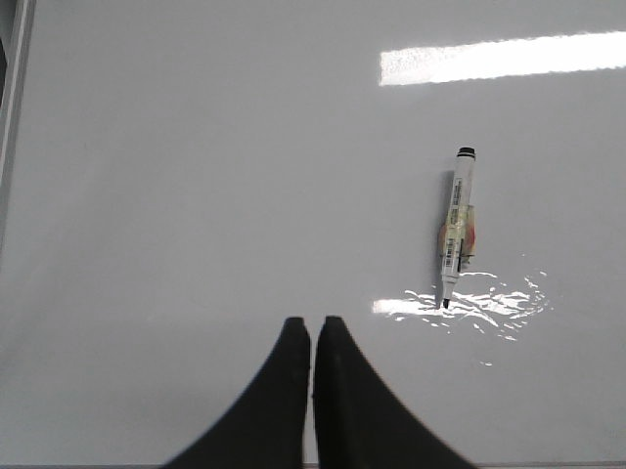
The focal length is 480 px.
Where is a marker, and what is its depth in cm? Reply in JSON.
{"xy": [457, 232], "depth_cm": 40.0}
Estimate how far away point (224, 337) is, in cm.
41.6
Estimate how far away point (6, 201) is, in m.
0.451
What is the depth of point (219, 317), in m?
0.420
